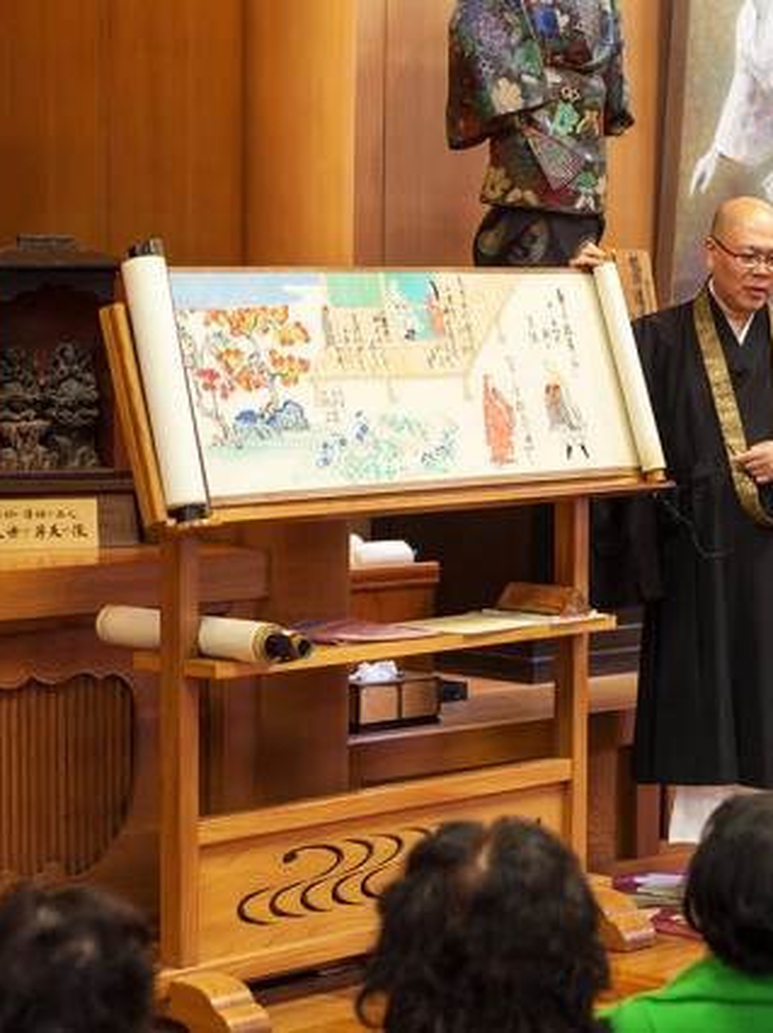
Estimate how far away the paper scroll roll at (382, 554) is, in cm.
528.5
